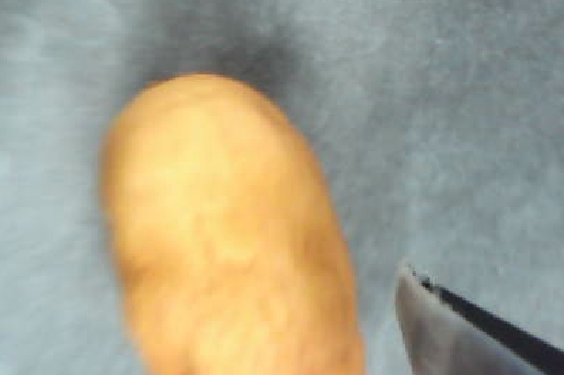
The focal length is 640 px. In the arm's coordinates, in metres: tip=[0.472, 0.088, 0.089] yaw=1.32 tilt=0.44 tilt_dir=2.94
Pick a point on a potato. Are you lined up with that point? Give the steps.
Potato: pixel (229, 262)
Spot straight below the gripper: (194, 302)
Offset right in the picture ≈ 0.007 m
Offset up in the picture ≈ 0.009 m
Picture right, in the arm's axes = (cos(yaw), sin(yaw)) = (cos(1.32), sin(1.32)) = (0.248, 0.969)
Picture up, in the arm's axes = (-sin(yaw), cos(yaw)) = (-0.969, 0.248)
Move = offset right × picture right + offset up × picture up = 0.007 × (0.248, 0.969) + 0.009 × (-0.969, 0.248) = (-0.007, 0.009) m
New position = tip + move = (0.472, 0.088) + (-0.007, 0.009) = (0.465, 0.097) m
Length of the move = √((-0.007)² + 0.009²) = 0.011 m
Lined up (within 0.02 m)? 0.011 < 0.02, so yes
